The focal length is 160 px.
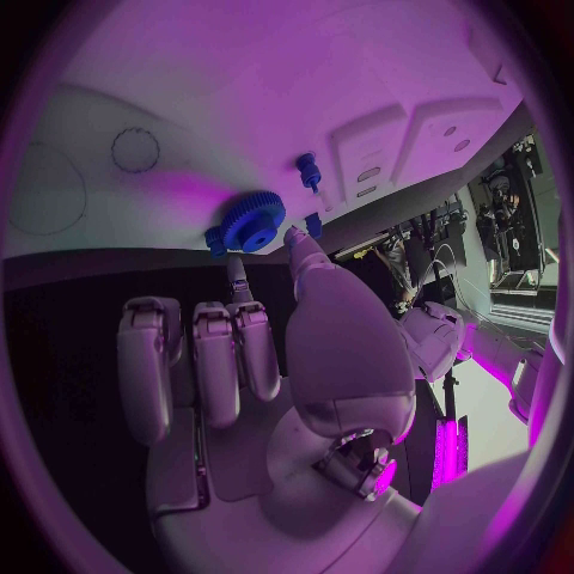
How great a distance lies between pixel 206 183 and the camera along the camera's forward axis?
0.087 meters

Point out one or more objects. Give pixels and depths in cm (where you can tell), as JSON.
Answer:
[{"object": "board", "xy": [239, 97]}, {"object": "small blue peg", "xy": [309, 176], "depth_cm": 9.6}, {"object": "blue gear", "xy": [245, 223], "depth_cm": 12.3}]

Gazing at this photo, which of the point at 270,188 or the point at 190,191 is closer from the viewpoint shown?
the point at 190,191

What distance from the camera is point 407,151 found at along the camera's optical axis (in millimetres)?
95

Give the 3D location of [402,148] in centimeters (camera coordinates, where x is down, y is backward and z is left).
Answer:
(-9.5, -9.5, -10.2)

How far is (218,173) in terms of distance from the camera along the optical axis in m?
0.084

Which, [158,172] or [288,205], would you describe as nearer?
[158,172]

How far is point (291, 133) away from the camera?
7.4 cm

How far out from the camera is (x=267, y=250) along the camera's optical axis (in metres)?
0.287

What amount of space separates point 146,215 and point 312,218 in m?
0.176

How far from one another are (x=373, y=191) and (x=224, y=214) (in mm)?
169

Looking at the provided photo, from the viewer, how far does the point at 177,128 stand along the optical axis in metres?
0.047

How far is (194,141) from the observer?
0.188 ft

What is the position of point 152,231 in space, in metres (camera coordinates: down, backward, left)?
(-0.035, -0.100, 0.102)

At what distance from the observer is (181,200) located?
0.289 ft

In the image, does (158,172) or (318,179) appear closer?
(158,172)

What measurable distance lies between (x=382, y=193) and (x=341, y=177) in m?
0.106
